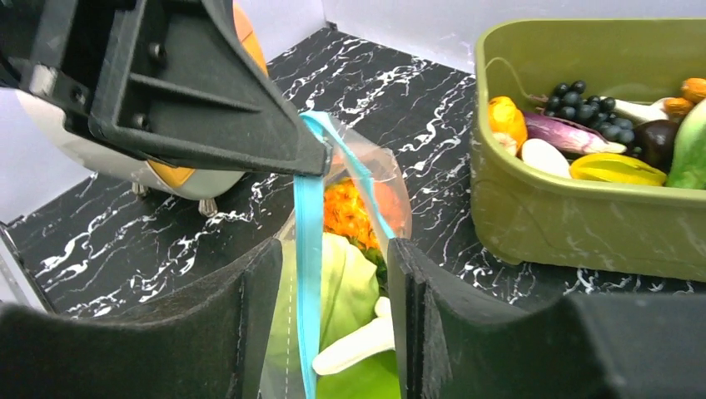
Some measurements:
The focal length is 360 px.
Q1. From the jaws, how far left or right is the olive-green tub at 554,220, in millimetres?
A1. 190 to the right

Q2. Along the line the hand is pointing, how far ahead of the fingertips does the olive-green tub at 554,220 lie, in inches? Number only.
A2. 4.2

